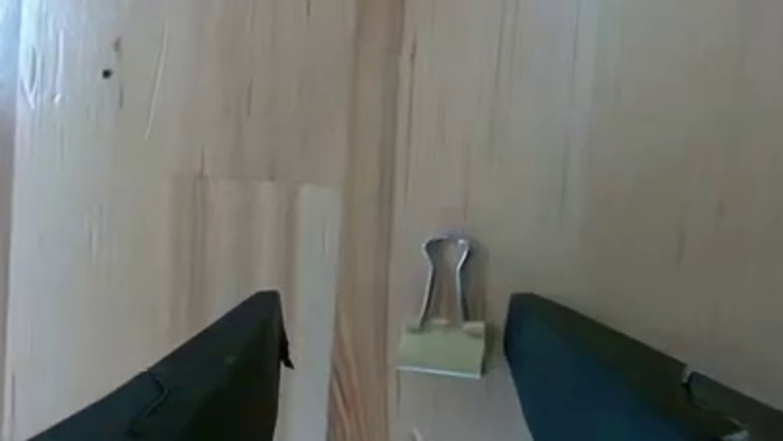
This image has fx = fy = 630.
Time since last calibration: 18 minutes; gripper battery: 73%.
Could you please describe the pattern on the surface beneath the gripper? The surface has a pale wood grain with streaks running mostly lengthwise and a few scratches.
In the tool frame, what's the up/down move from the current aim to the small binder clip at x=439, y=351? Move 7 millimeters down.
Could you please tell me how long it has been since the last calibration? It has been 18 minutes since the last calibration.
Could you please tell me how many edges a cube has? A cube has twelve edges.
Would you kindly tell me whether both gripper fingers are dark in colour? Yes, both are dark.
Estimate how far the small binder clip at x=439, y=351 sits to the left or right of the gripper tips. About 6 millimeters right, I think.
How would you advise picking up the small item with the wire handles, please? Grip it gently by its sides.
